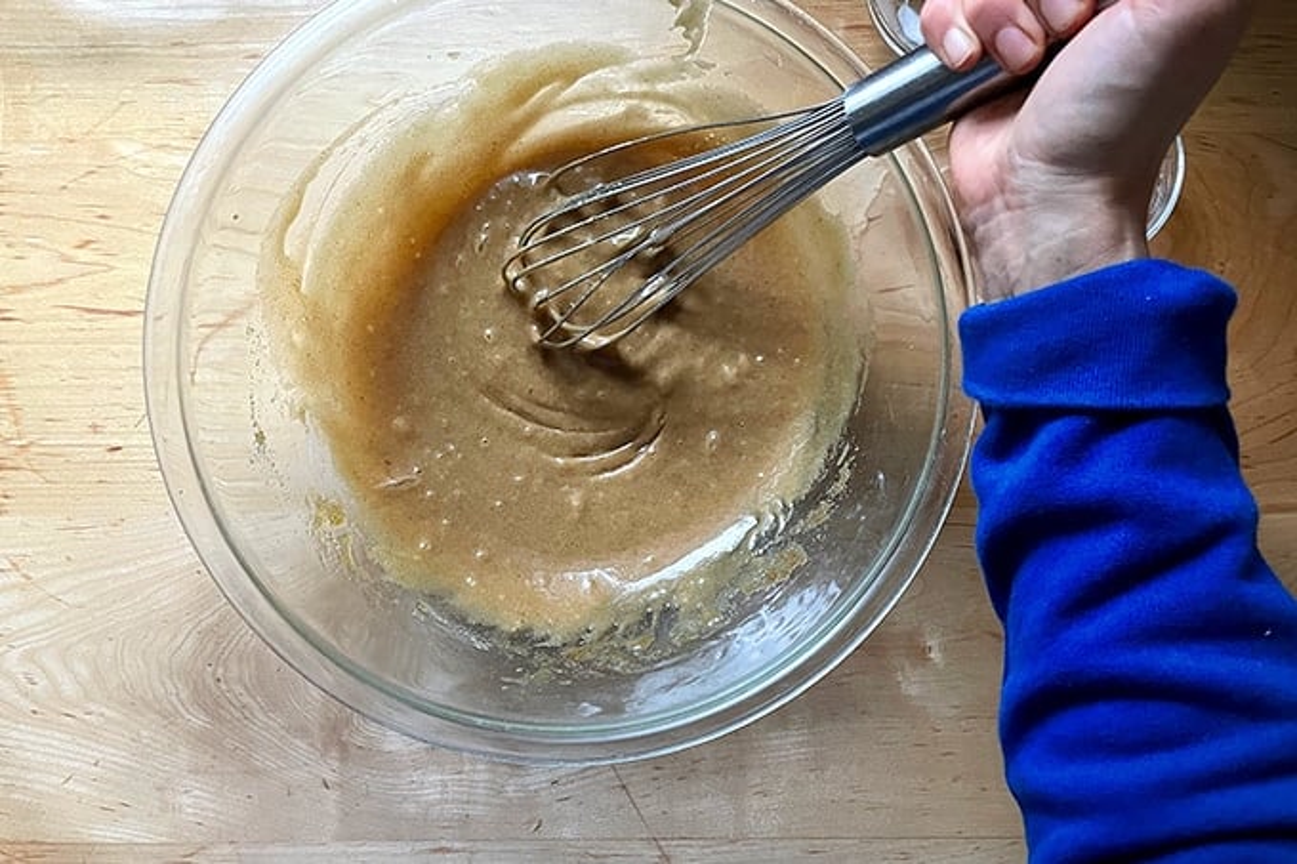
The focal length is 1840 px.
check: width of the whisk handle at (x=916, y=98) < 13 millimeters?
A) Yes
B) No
B
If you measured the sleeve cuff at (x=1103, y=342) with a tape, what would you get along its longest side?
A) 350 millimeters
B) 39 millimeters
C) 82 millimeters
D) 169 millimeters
C
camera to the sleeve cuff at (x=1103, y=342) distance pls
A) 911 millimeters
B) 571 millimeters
B
